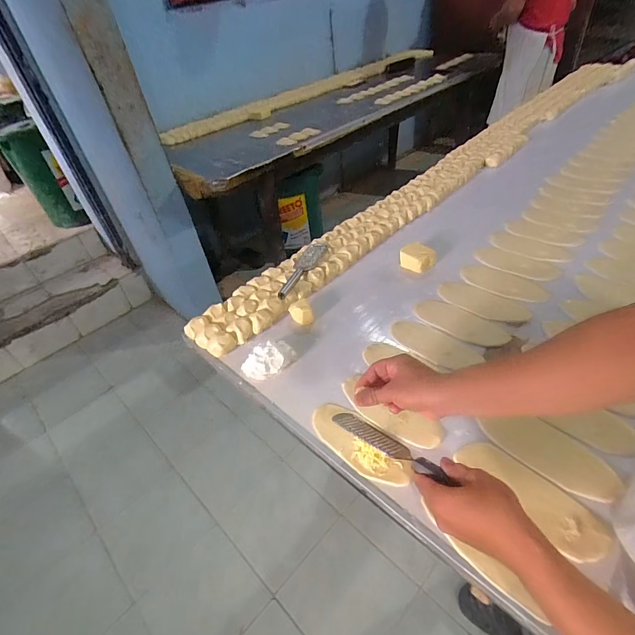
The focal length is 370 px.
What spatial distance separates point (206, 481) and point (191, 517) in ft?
0.42

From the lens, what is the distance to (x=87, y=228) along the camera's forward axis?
7.784ft

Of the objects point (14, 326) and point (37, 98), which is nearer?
point (37, 98)

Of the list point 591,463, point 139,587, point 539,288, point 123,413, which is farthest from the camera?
point 123,413

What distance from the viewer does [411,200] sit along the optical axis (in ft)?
3.59

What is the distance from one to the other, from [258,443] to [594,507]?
1.23 m

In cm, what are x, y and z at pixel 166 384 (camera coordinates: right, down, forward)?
(-71.4, 31.5, 176.6)

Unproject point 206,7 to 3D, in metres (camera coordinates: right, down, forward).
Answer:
(-0.471, -1.312, 1.594)

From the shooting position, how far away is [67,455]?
4.851ft

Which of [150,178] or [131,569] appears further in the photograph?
[150,178]

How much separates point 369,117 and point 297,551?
6.561 ft

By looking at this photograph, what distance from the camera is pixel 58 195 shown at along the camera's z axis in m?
2.23

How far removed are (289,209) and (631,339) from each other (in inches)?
80.66

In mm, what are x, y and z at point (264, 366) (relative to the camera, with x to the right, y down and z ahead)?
(-97, 91, 683)

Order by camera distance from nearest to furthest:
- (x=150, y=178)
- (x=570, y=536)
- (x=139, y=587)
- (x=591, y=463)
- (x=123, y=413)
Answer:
(x=570, y=536) < (x=591, y=463) < (x=139, y=587) < (x=150, y=178) < (x=123, y=413)

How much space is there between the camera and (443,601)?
103.5 cm

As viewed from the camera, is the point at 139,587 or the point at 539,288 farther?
the point at 139,587

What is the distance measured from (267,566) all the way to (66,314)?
162.2 centimetres

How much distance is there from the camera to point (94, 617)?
1.12 metres

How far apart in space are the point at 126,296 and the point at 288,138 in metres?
1.26

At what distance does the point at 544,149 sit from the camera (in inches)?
53.79

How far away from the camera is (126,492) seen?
1428 millimetres

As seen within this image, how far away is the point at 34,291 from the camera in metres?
2.10
